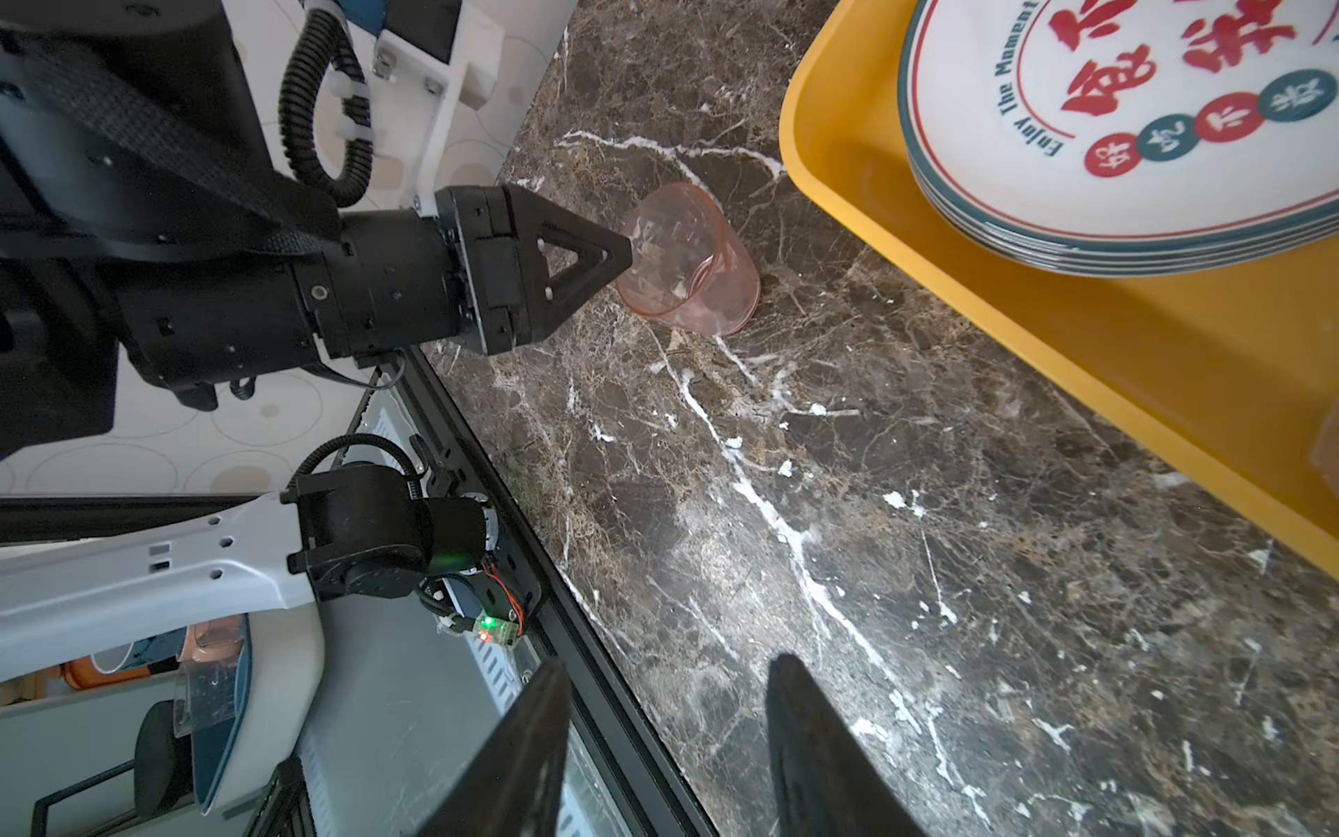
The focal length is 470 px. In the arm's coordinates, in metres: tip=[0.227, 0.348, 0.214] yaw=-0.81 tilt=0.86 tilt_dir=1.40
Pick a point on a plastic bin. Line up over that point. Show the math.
Plastic bin: at (1201, 358)
Spot straight below the gripper: (875, 572)
Error right in the picture ≈ 0.135 m
Error up in the picture ≈ 0.088 m
Picture right, in the arm's axes = (cos(yaw), sin(yaw)) = (cos(-0.81), sin(-0.81)) = (0.689, -0.724)
Picture up, in the arm's axes = (-sin(yaw), cos(yaw)) = (0.724, 0.689)
Move = error right * picture right + error up * picture up = 0.135 * (0.689, -0.724) + 0.088 * (0.724, 0.689) = (0.157, -0.037) m
New position = tip + move = (0.227, 0.348) + (0.157, -0.037) = (0.384, 0.311) m
Length of the move = sqrt(0.157^2 + (-0.037)^2) = 0.161 m
Lined up before moving (within 0.02 m)? 0.161 >= 0.02, so no
